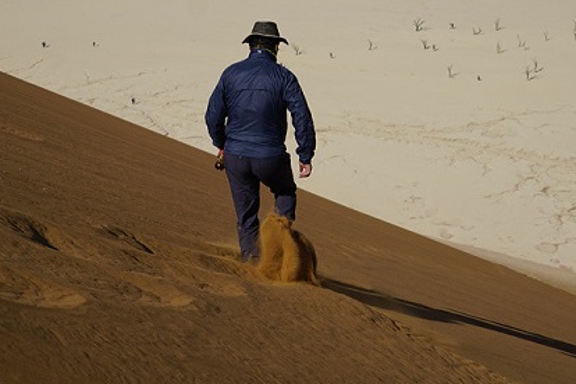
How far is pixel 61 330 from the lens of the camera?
3226mm

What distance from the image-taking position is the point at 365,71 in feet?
57.7

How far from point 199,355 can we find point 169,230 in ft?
9.44

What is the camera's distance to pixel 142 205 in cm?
702

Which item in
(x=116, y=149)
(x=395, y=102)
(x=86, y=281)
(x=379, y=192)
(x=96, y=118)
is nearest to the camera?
(x=86, y=281)

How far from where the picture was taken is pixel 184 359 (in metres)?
3.44

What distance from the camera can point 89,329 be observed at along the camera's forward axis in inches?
132

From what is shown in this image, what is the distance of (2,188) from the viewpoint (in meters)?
5.72

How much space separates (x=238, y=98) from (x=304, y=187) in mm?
8201

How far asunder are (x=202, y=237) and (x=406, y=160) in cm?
792

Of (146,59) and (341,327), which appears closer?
(341,327)

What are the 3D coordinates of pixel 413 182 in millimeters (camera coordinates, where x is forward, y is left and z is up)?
(13574, -1645, 121)

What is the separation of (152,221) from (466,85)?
433 inches

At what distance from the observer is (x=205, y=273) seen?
5.03 metres

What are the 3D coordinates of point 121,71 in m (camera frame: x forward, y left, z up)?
(18.05, 2.92, 2.11)

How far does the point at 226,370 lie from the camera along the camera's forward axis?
3484mm

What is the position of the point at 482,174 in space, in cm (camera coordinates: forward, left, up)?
(1359, -254, 23)

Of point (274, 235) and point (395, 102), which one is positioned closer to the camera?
point (274, 235)

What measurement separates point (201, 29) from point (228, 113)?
1482cm

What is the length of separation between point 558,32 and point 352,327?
15.6 meters

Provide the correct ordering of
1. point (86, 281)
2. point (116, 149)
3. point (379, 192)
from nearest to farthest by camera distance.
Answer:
point (86, 281), point (116, 149), point (379, 192)

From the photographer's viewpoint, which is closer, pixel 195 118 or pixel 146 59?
pixel 195 118

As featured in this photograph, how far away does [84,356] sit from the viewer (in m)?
3.07
